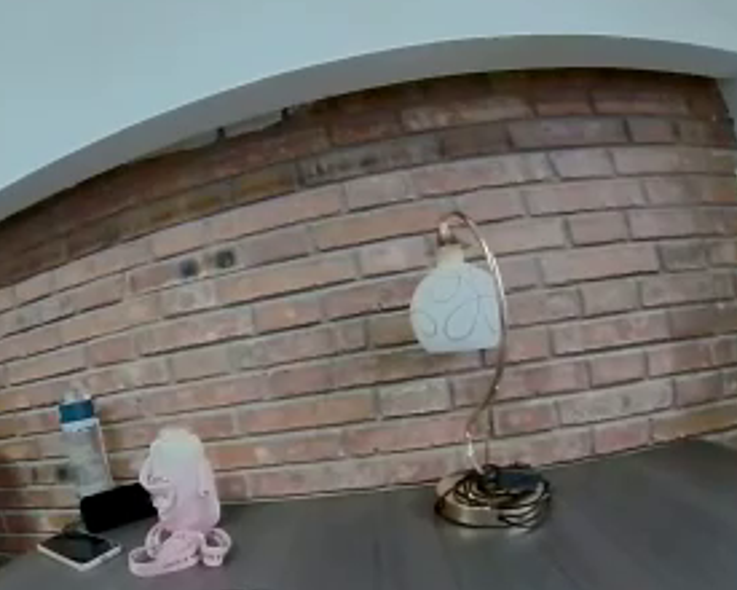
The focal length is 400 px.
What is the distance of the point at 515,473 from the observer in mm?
519

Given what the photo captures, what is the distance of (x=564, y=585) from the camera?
0.314m

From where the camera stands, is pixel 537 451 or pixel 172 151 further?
pixel 172 151

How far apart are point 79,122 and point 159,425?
559mm

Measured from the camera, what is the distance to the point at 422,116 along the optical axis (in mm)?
715

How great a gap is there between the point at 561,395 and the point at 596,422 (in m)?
0.082

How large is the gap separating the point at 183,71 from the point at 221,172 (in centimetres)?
18.5

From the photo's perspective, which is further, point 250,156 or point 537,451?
point 250,156

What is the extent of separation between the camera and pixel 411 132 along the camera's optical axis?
71.1cm

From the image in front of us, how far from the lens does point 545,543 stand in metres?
0.399

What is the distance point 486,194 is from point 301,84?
34.0cm

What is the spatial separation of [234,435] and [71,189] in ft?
2.000

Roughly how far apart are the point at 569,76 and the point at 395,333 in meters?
0.577

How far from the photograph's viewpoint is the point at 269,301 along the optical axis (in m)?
0.669

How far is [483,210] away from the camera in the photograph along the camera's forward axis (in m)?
0.695

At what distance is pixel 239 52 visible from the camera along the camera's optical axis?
579 millimetres

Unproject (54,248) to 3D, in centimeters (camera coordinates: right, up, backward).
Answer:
(-62.3, 12.8, -67.5)

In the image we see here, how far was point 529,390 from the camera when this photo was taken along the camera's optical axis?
25.91 inches

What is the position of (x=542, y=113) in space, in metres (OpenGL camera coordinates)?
(0.312, 0.321, -0.720)

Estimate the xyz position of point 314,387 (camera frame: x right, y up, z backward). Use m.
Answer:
(-0.085, -0.151, -0.651)
